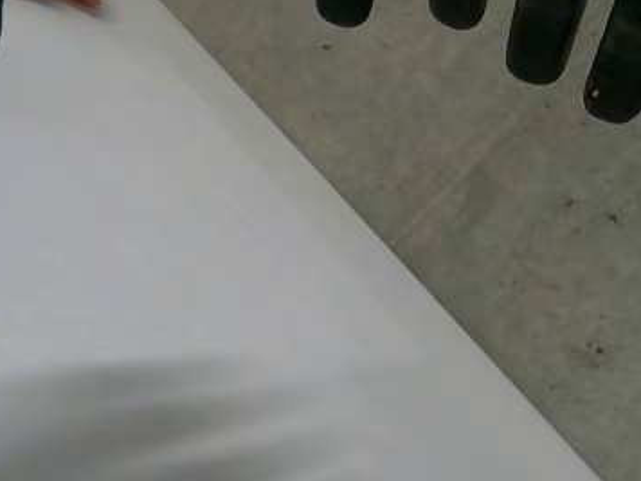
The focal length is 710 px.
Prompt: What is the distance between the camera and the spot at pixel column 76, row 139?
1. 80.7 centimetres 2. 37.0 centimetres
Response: 2

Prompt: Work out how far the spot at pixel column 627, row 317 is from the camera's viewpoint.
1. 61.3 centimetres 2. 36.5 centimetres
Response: 1

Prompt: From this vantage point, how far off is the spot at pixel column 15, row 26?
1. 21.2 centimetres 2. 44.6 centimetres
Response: 2

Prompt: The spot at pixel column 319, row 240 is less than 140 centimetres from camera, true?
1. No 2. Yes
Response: 2

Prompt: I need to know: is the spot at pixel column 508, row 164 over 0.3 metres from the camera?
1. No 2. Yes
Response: 2

